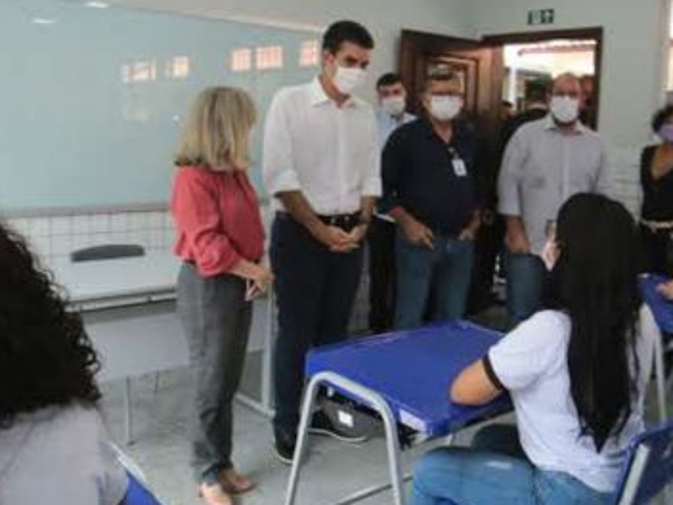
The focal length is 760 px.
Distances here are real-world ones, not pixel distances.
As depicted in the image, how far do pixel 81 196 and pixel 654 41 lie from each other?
3512mm

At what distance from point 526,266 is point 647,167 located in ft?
3.17

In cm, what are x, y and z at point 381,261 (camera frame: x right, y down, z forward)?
(28, 6, 467)

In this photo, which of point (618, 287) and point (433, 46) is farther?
point (433, 46)

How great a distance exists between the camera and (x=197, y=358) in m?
2.67

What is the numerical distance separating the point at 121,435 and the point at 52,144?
1.41 m

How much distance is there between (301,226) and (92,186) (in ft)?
4.63

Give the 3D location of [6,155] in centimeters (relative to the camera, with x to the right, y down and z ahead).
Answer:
(-151, -44, 350)

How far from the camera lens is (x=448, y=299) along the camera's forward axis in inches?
152

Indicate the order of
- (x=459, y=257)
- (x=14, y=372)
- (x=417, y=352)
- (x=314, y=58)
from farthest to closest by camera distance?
1. (x=314, y=58)
2. (x=459, y=257)
3. (x=417, y=352)
4. (x=14, y=372)

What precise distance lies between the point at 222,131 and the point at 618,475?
1537mm

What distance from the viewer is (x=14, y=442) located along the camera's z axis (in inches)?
33.8

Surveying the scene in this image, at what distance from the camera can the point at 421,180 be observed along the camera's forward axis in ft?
12.2

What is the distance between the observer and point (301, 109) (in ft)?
9.68

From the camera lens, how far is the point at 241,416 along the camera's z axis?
11.6 ft

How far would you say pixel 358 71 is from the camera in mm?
2969

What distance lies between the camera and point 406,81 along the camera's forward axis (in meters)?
5.09

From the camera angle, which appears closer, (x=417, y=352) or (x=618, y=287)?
(x=618, y=287)

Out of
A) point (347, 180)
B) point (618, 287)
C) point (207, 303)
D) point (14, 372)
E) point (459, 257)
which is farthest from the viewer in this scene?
point (459, 257)

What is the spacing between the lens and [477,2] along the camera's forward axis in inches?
221

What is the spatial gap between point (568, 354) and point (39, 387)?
1.09 metres

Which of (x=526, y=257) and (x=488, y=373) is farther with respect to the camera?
(x=526, y=257)

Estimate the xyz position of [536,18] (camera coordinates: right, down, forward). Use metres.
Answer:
(1.38, -1.62, 5.28)
